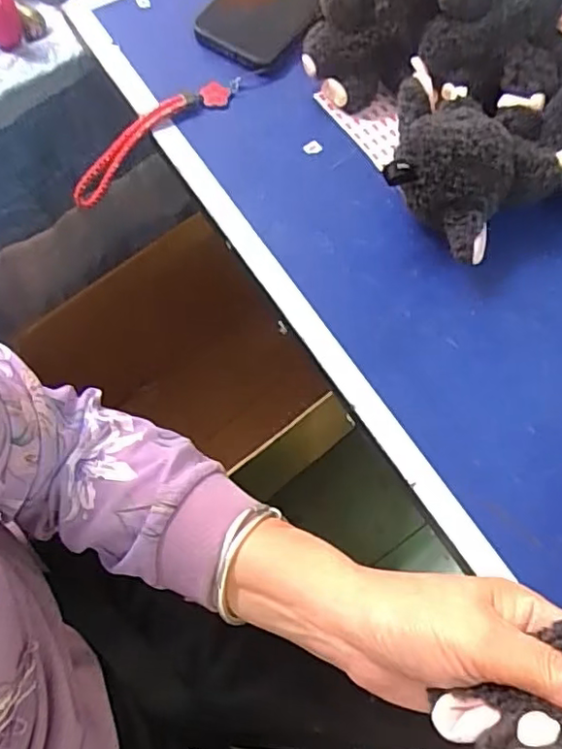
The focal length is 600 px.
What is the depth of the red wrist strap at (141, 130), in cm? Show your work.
Edges: (73, 202), (239, 79)
Real size ~ 16.8 cm
Apparent size = sqrt((239 - 73)**2 + (202 - 79)**2) = 207 px
Distance = focal length * real size / apparent size = 600 * 16.8 / 207 = 48.7 cm
